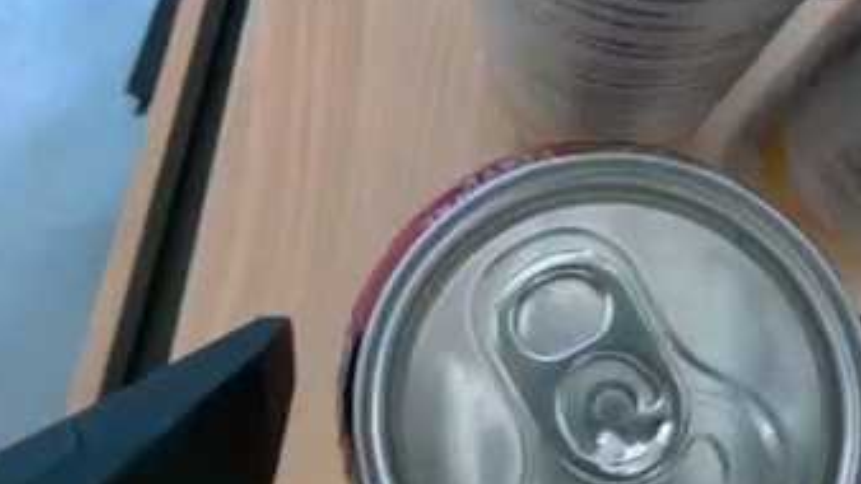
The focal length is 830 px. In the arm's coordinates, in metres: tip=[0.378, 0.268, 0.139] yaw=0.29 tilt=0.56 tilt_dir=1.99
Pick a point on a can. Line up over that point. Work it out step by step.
Can: at (612, 406)
Going straight down, the gripper lands at: (557, 351)
Gap right in the image ~ 0.006 m
Gap up in the image ~ -0.006 m
Image right, in the arm's axes = (cos(yaw), sin(yaw)) = (cos(0.29), sin(0.29)) = (0.958, 0.286)
Image up, in the arm's axes = (-sin(yaw), cos(yaw)) = (-0.286, 0.958)
Move = gap right * image right + gap up * image up = 0.006 * (0.958, 0.286) + (-0.006) * (-0.286, 0.958) = (0.007, -0.004) m
New position = tip + move = (0.378, 0.268) + (0.007, -0.004) = (0.385, 0.264) m
Length of the move = sqrt(0.007**2 + (-0.004)**2) = 0.008 m
Lined up to begin with (within 0.02 m)? 0.008 < 0.02, so yes
